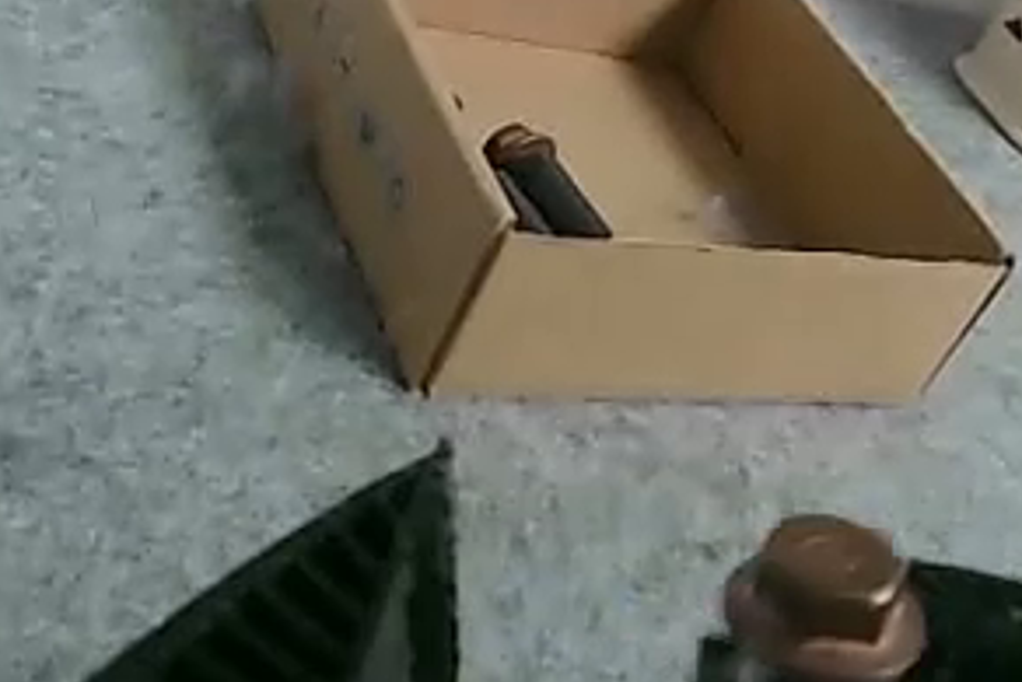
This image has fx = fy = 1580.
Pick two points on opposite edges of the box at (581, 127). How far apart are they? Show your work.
Physical size ≈ 16.4 cm
Endpoints: (300, 115), (926, 143)
Size in the image = sqrt((926 - 300)^2 + (143 - 115)^2) = 627 px
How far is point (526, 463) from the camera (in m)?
0.337
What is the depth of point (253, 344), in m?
0.331
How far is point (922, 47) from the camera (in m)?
0.615
